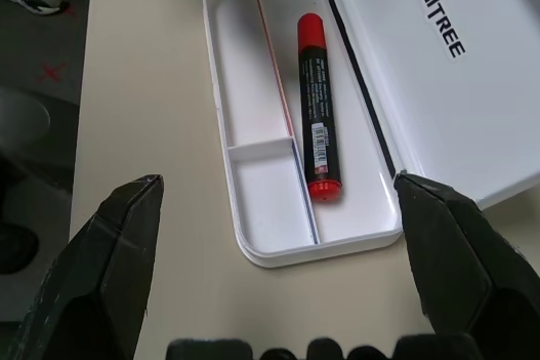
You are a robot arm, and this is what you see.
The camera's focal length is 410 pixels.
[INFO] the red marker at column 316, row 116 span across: 1.7 centimeters.
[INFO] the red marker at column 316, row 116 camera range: 21.9 centimeters.
